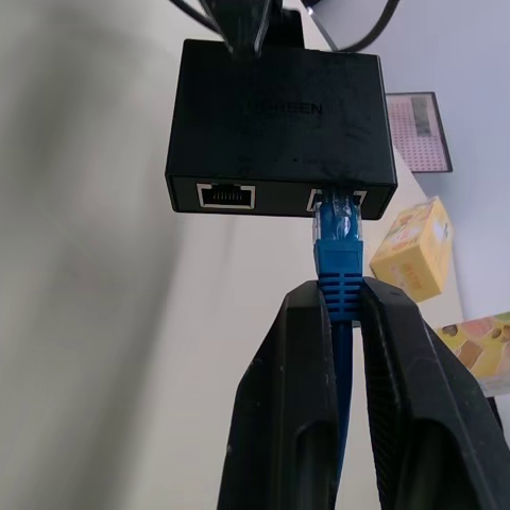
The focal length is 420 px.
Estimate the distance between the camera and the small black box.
12.2 cm
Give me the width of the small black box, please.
6.3 cm
